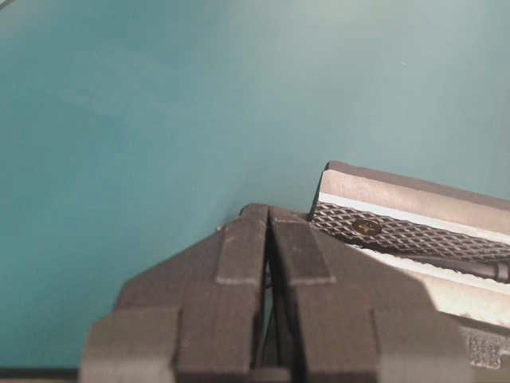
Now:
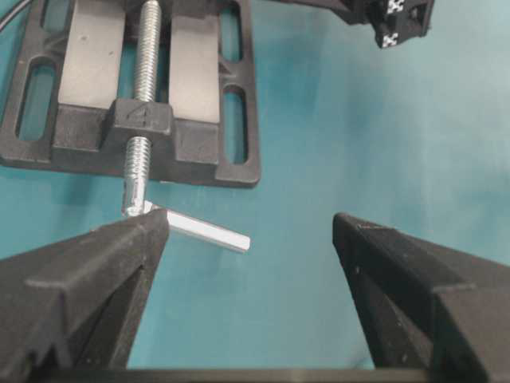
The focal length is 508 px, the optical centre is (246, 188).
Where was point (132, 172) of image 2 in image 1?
out of view
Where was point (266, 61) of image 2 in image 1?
out of view
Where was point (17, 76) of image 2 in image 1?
out of view
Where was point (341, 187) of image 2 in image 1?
out of view
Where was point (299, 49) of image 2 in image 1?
out of view
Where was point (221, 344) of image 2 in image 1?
out of view
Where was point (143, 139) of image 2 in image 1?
out of view
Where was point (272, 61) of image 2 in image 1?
out of view
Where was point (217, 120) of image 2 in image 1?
out of view
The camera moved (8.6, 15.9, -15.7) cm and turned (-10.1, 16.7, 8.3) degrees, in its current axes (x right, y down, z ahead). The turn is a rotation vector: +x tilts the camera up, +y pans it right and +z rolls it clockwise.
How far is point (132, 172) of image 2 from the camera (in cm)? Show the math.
In image 1: out of view, so can't triangulate
Depth ~ 27.8 cm
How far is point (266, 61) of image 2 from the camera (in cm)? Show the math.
In image 1: out of view, so can't triangulate
Depth ~ 40.3 cm
